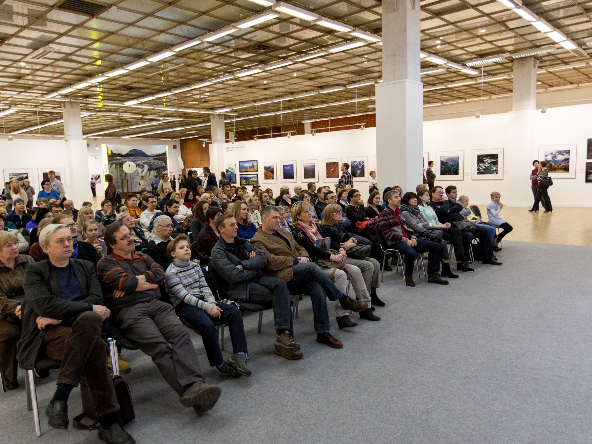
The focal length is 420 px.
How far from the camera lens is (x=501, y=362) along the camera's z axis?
3514 millimetres

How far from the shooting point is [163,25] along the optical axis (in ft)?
31.5

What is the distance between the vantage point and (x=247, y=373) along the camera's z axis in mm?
3292

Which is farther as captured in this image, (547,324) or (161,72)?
(161,72)

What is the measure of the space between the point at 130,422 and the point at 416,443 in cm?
181

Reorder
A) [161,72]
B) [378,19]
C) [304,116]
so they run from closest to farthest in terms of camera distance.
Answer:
[378,19] < [161,72] < [304,116]

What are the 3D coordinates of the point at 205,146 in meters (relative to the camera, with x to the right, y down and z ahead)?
(-7.84, -6.47, 36.27)

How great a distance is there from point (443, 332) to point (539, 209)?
12705 mm

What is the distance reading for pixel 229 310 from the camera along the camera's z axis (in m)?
3.42

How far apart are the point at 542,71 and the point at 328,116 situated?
44.9 feet

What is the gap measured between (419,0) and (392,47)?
1.06 meters

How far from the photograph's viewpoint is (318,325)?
393 centimetres

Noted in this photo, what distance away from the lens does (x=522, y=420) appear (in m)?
2.70

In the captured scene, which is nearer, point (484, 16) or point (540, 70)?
point (484, 16)

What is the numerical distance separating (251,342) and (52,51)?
10225mm

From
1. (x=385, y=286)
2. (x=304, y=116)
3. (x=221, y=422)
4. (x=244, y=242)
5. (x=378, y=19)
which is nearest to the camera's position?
(x=221, y=422)

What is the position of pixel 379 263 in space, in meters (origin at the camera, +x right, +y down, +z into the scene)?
(1.18, 0.59, 6.01)

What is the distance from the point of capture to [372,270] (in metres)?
4.89

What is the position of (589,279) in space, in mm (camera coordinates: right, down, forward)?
(4078, 792, 5935)

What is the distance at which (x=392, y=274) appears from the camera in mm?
6685

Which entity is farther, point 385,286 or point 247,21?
point 247,21

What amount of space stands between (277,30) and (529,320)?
335 inches

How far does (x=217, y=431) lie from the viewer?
8.69 ft
